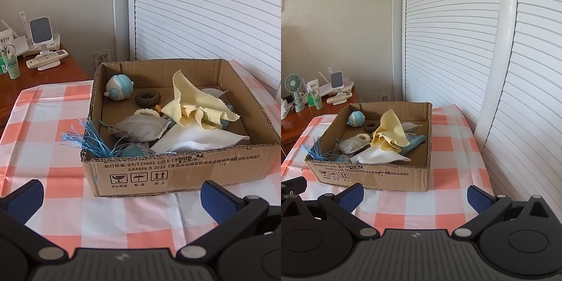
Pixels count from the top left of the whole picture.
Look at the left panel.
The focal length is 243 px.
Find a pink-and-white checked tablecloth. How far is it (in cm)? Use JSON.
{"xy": [47, 115], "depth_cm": 45.5}
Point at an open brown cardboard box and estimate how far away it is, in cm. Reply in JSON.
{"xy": [177, 173], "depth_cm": 28.2}
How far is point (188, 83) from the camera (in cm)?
41.1
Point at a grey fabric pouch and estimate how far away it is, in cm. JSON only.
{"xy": [141, 128], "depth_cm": 33.5}
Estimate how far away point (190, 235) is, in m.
0.27
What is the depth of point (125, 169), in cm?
27.3
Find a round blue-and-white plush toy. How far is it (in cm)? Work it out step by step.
Position in the image: (119, 87)
Edges: (105, 87), (133, 87)
Apparent size = 133 - 105 = 28 px
Real size ~ 5.0 cm
Distance from the camera = focal length * real size / apparent size = 243 * 5.0 / 28 = 43.4 cm
